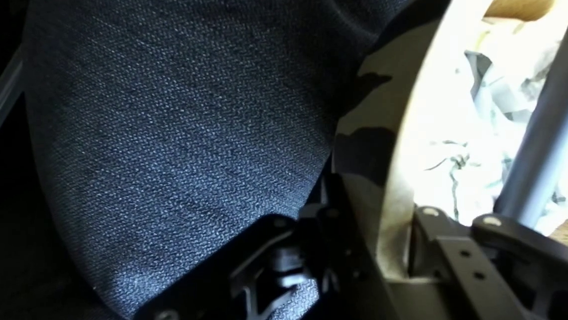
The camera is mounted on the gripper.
The spot at pixel (166,295) — depth?
3.5 in.
depth from camera for the crumpled paper at (462,179)
9.0 in.
Work out whether the spot at pixel (446,318) or the spot at pixel (88,244) is the more distant one.
The spot at pixel (88,244).
